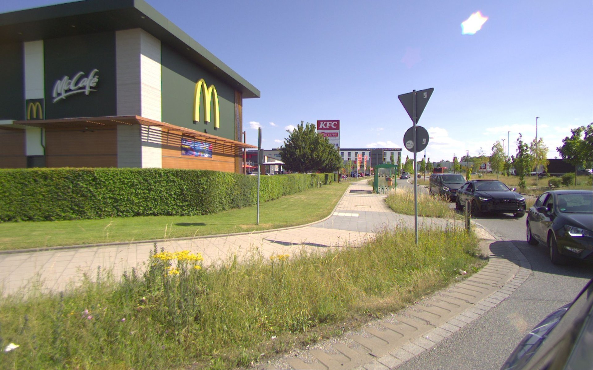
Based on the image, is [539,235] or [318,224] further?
[318,224]

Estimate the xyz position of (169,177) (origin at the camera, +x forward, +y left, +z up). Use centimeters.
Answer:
(1100, 442, 15)

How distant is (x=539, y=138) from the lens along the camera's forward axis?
1697 inches

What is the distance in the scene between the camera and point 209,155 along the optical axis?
22786mm

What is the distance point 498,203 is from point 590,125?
27352mm

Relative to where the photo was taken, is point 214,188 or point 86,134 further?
point 86,134

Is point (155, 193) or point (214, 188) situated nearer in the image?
point (155, 193)

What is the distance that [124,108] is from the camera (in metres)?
16.1

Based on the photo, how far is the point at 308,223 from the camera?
1017cm

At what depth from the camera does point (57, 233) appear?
761cm

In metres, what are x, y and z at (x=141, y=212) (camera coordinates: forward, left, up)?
(10.71, 5.27, -1.03)

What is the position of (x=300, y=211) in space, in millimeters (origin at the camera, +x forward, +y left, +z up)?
(13108, -362, -1237)

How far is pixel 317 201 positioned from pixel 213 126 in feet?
35.1

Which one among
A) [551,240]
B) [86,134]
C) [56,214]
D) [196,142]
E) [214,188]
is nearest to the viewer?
[551,240]

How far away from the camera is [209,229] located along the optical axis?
846cm

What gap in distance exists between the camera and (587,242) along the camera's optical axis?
5.31 m

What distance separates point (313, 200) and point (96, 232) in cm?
1223

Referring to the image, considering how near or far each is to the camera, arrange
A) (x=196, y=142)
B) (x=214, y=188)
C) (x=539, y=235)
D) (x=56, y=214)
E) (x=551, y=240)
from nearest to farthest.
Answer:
(x=551, y=240), (x=539, y=235), (x=56, y=214), (x=214, y=188), (x=196, y=142)

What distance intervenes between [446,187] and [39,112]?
26063 millimetres

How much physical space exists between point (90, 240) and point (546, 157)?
5209 centimetres

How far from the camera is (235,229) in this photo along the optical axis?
27.6 feet

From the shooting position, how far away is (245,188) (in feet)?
47.5

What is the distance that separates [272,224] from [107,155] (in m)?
11.8
